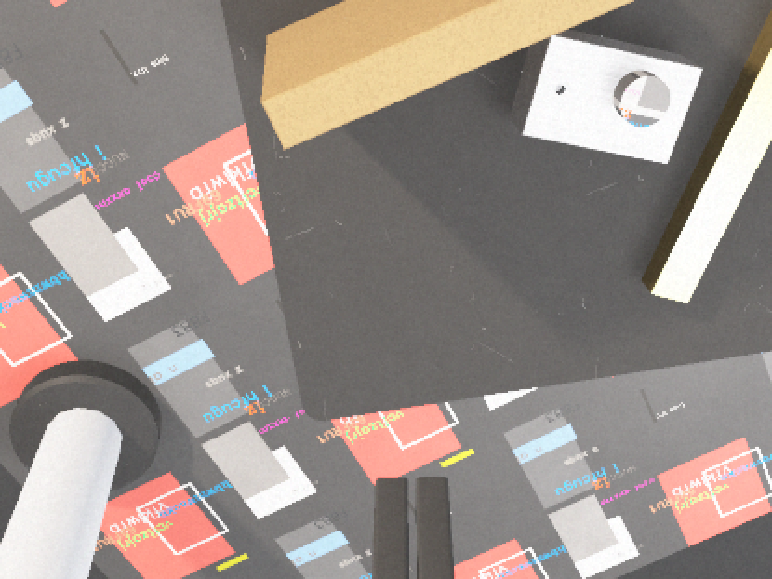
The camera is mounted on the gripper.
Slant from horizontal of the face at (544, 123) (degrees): 0°
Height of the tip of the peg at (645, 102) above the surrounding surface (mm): 13 millimetres
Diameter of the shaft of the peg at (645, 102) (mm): 27 millimetres
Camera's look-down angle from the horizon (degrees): 63°
